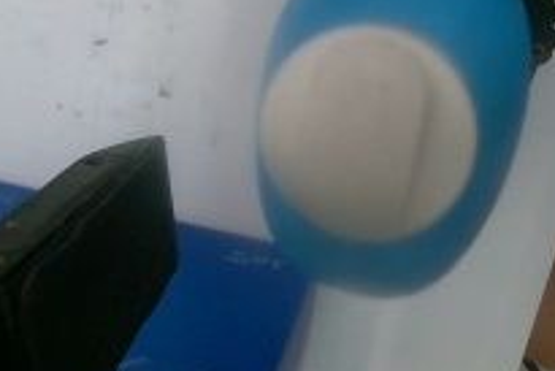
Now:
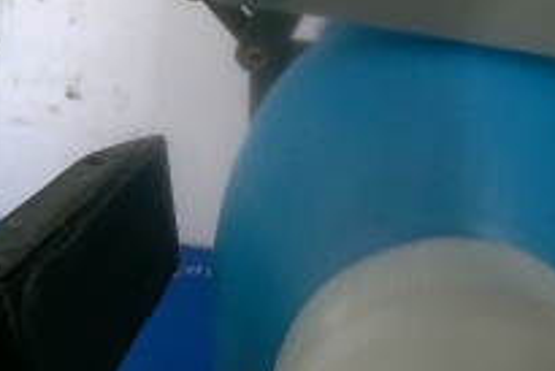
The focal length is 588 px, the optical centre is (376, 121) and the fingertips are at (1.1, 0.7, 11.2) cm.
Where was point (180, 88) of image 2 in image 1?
[251, 91]
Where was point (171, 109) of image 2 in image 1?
[244, 111]
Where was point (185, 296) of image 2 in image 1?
[238, 277]
